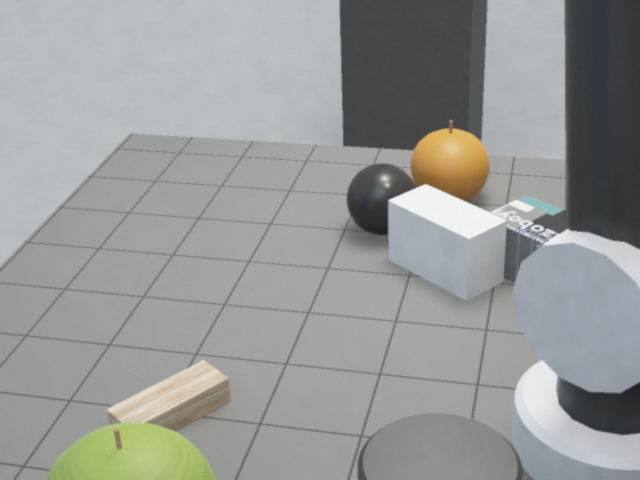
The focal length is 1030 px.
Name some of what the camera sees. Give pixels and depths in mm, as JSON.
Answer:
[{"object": "ball", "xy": [376, 195], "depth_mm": 734}]

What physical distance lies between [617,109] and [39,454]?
0.35 meters

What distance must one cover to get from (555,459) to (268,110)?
2413 millimetres

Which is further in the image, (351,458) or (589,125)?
(351,458)

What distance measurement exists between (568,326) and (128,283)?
1.129 ft

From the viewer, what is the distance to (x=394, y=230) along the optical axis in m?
0.72

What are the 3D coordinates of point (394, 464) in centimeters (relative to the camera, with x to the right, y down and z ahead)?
(2.7, 8.1, 37.2)

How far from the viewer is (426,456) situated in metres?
0.38

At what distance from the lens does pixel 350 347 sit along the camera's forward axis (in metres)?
0.64

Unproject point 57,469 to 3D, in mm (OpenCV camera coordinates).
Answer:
(-115, 101, 452)

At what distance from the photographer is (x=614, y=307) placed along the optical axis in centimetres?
45.8

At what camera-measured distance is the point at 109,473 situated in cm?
43.8

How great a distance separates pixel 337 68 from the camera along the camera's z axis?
10.301 ft

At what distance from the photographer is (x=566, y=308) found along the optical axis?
0.48 meters

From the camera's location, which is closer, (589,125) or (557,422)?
(589,125)

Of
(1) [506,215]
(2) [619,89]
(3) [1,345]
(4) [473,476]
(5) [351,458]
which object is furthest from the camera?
(1) [506,215]

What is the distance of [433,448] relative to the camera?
379 mm

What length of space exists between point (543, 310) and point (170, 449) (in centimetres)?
18.5
